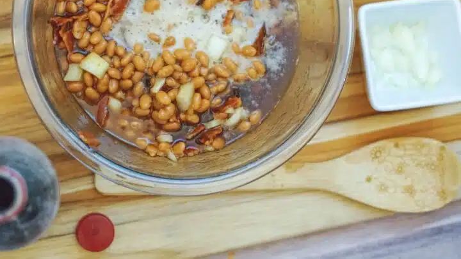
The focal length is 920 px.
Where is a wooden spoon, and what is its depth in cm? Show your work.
Location: (367, 177)
Edges: (95, 185), (459, 172)
Apparent size = √((459 − 95)² + (185 − 172)²) = 364 px
Physical size ≈ 28.1 cm
Distance = focal length × physical size / apparent size = 920 × 28.1 / 364 = 71.0 cm
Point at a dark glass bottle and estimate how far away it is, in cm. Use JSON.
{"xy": [2, 194], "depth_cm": 61.2}
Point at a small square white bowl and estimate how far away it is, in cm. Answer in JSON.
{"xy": [438, 43], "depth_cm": 71.6}
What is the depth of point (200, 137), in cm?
68.0
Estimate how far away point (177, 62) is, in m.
0.677
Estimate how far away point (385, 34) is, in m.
0.714
